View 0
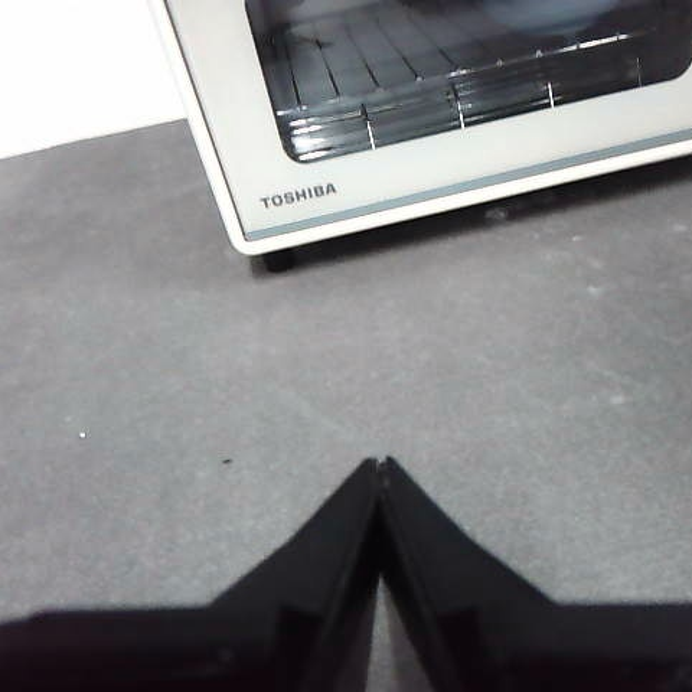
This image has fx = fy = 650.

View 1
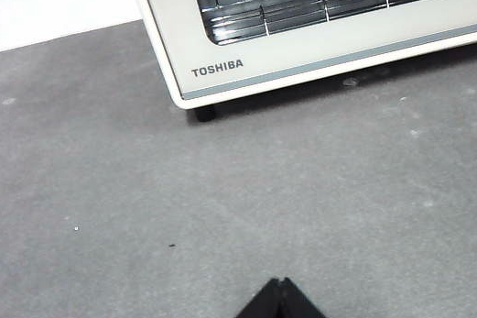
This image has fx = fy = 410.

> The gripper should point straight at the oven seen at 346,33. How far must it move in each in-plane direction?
Adjust 54 millimeters to the right and 85 millimeters up.
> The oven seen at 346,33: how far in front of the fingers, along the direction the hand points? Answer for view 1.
269 millimeters or so.
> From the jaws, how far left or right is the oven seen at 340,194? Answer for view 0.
22 millimeters to the left to line up with the oven seen at 340,194.
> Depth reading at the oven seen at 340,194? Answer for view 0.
Estimated at 370 millimeters.
